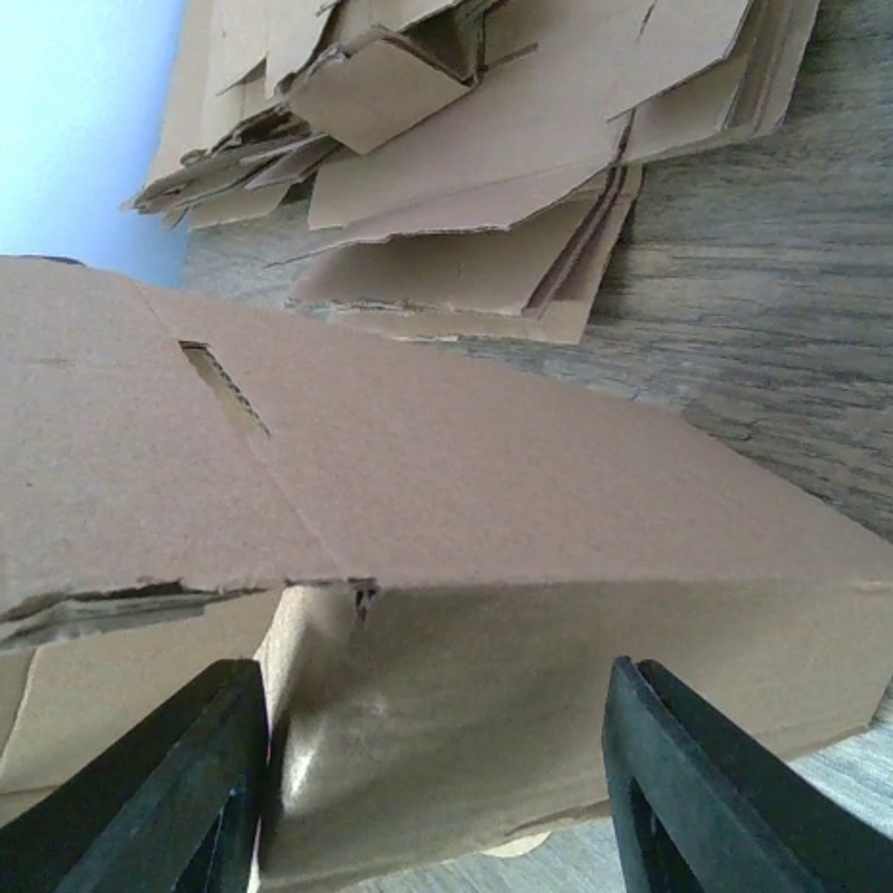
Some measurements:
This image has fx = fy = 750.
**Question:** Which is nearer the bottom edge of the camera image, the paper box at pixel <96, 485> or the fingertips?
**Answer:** The fingertips are nearer the bottom of the camera image than the paper box at pixel <96, 485>.

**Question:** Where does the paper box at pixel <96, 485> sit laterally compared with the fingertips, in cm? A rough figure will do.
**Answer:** From here, 3 cm left.

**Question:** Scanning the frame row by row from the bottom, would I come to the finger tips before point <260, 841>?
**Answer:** No.

